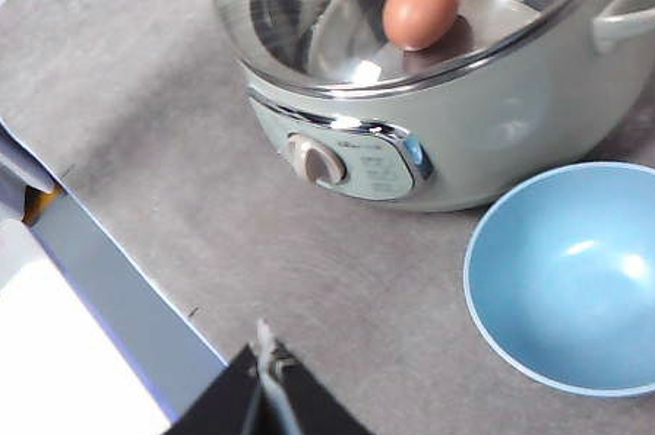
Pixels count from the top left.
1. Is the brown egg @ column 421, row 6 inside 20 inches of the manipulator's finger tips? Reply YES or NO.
YES
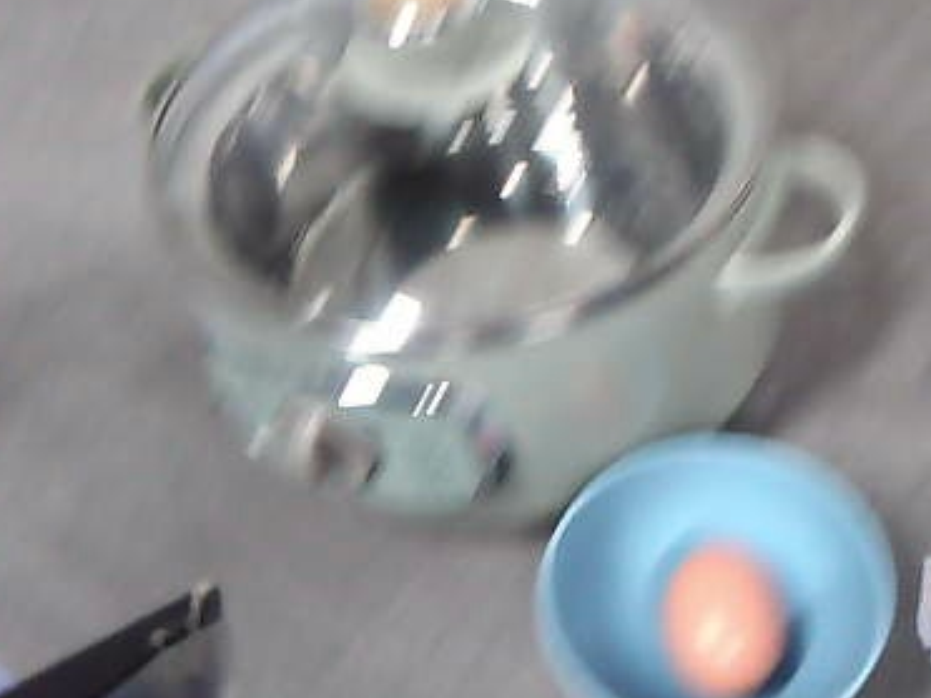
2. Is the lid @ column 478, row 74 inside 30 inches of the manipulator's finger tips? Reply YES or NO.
YES
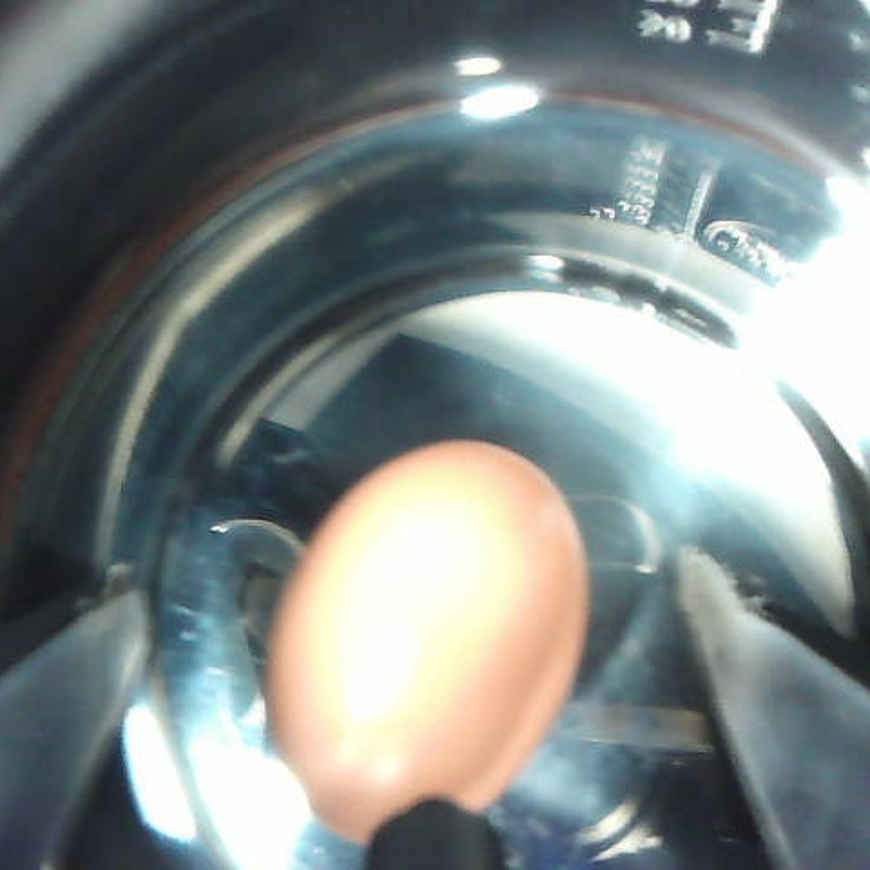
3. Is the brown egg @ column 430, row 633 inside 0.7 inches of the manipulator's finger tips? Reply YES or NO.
NO
